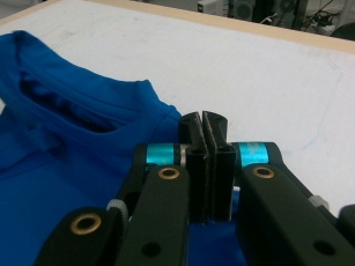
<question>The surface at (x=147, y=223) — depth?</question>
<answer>5.3 centimetres</answer>
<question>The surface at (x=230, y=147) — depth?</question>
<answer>8.3 centimetres</answer>
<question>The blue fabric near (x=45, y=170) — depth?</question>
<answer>22.5 centimetres</answer>
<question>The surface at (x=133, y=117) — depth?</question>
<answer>15.2 centimetres</answer>
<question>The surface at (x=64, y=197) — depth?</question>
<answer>20.6 centimetres</answer>
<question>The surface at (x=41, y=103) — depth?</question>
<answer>18.7 centimetres</answer>
